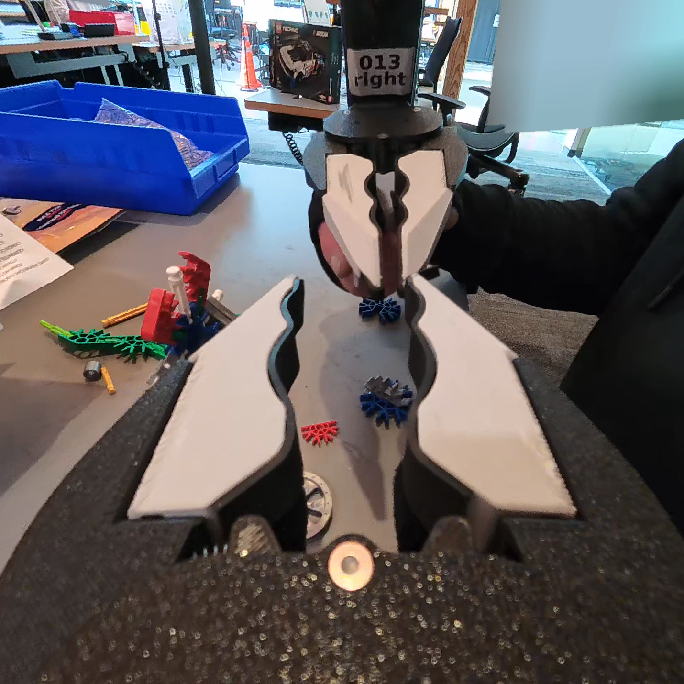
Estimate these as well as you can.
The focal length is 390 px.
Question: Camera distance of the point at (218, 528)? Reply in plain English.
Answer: The camera sees the point at (218, 528) at a depth of 66mm.

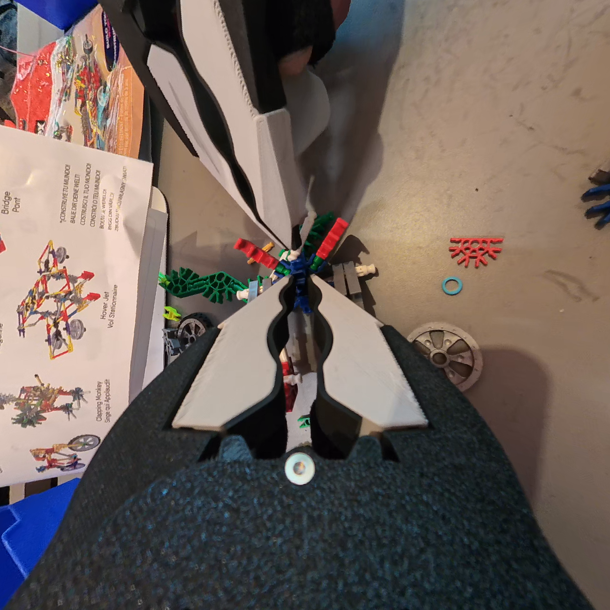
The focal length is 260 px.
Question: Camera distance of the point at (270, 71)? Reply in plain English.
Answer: The camera sees the point at (270, 71) at a depth of 87mm.

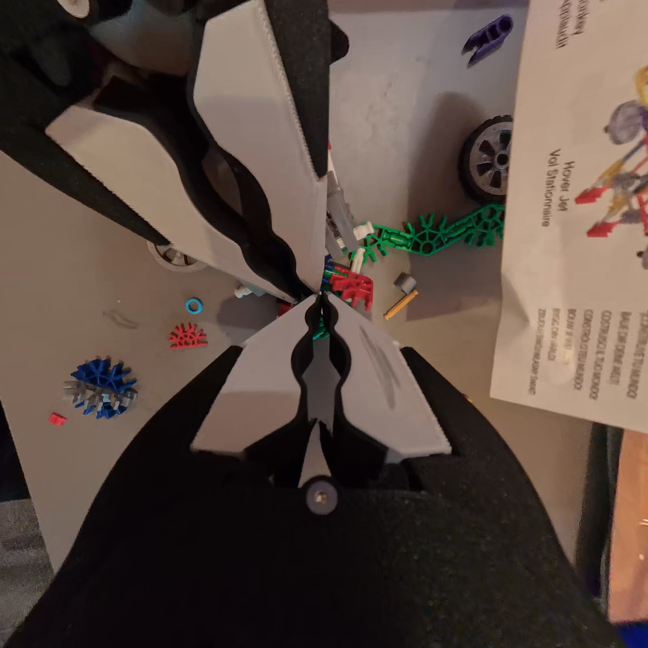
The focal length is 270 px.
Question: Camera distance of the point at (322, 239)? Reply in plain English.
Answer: The camera sees the point at (322, 239) at a depth of 111mm.

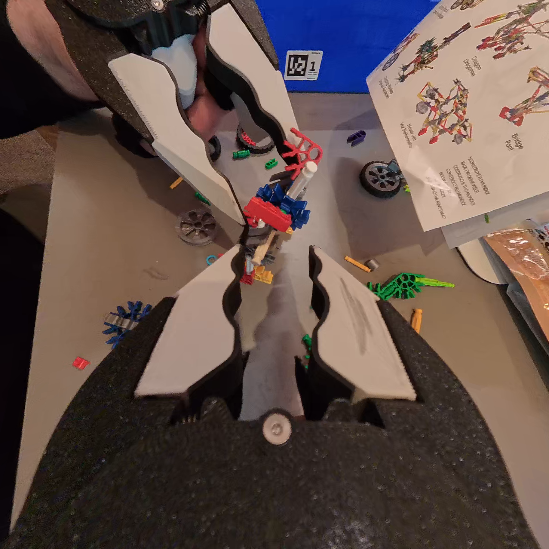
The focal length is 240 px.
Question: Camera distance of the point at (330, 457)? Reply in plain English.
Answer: The camera sees the point at (330, 457) at a depth of 47mm.

